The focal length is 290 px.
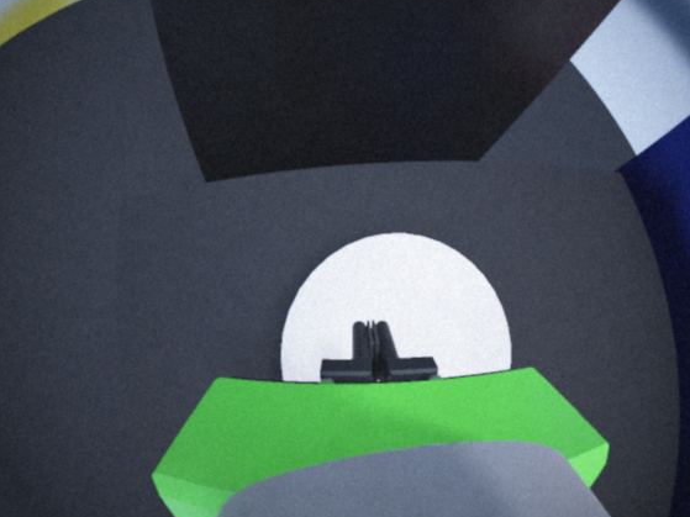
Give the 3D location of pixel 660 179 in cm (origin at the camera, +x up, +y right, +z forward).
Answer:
(16.7, 65.6, 34.1)

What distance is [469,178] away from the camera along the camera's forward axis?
312mm

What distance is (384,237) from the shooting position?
0.806ft

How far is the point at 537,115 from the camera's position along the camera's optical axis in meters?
1.866

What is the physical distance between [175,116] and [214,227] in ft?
4.711

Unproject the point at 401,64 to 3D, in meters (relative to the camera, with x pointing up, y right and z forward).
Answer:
(0.400, 0.114, 0.510)

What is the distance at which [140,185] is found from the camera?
3.553ft

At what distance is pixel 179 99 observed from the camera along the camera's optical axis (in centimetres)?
45.6

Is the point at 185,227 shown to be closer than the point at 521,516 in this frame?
No

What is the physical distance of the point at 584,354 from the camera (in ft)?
0.883

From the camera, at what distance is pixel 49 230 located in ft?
3.013

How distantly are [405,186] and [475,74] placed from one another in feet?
1.670

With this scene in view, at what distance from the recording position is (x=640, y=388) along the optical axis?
0.896ft

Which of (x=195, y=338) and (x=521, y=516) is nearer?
(x=521, y=516)

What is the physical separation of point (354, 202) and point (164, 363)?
0.716 ft

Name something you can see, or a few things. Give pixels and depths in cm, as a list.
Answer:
- plate (404, 295): 24.7 cm

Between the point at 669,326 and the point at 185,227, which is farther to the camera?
the point at 669,326

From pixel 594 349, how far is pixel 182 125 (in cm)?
167.9
